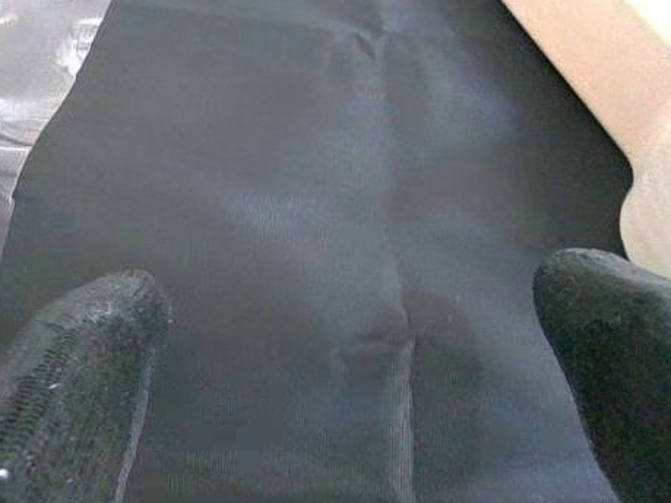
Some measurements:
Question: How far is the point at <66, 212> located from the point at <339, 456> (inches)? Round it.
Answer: ~3 inches

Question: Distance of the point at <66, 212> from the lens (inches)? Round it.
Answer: ~5 inches

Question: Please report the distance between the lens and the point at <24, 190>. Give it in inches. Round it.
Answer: ~5 inches

